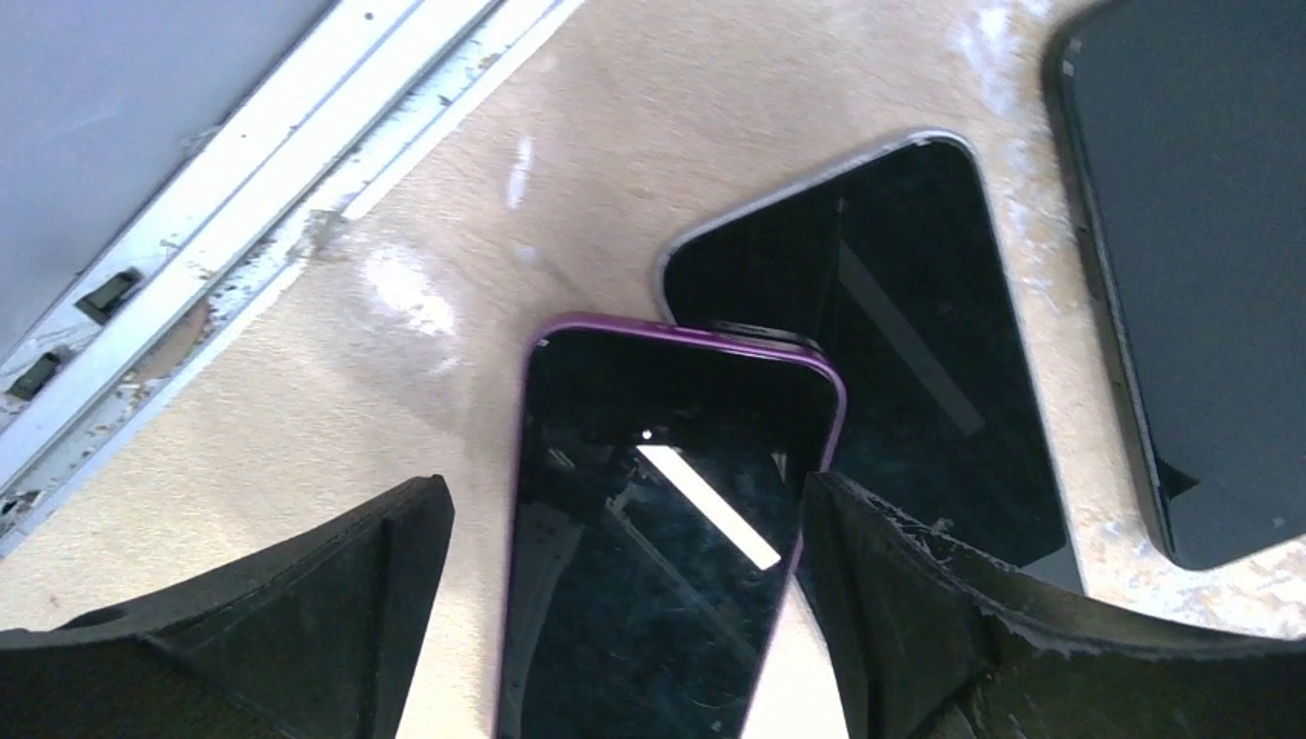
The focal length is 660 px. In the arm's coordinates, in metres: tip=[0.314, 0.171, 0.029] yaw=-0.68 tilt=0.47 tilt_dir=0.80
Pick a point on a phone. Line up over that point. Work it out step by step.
Phone: at (683, 419)
Where the gripper would land: (628, 457)
Error right in the image ≈ 0.013 m
Error up in the image ≈ 0.013 m
Image right, in the arm's axes = (cos(yaw), sin(yaw)) = (cos(-0.68), sin(-0.68)) = (0.778, -0.629)
Image up, in the arm's axes = (-sin(yaw), cos(yaw)) = (0.629, 0.778)
Move = error right × image right + error up × image up = 0.013 × (0.778, -0.629) + 0.013 × (0.629, 0.778) = (0.018, 0.002) m
Goal = tip + move = (0.314, 0.171) + (0.018, 0.002) = (0.332, 0.173) m
Distance to move = √(0.018² + 0.002²) = 0.018 m
Already lined up (within 0.02 m)? 0.018 < 0.02, so yes
